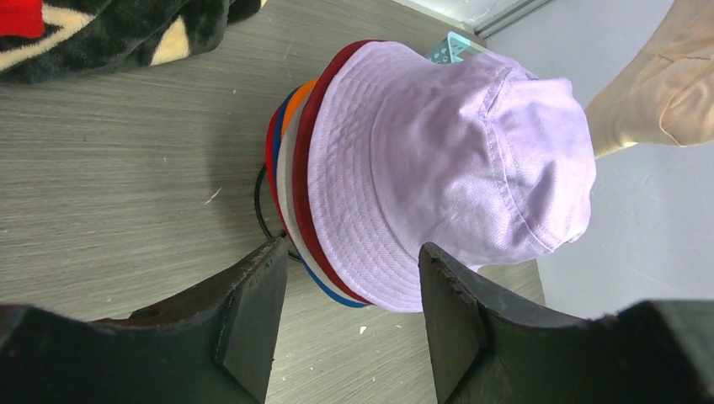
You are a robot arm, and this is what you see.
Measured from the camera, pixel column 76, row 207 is 292 mm away.
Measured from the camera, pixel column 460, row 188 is 210 mm away.
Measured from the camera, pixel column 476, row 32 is 842 mm away.
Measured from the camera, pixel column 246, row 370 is 94 mm away.
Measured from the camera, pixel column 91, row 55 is 253 mm away.
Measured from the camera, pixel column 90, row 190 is 301 mm away.
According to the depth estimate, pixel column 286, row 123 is 290 mm from the camera.
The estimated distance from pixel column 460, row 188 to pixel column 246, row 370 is 155 mm.
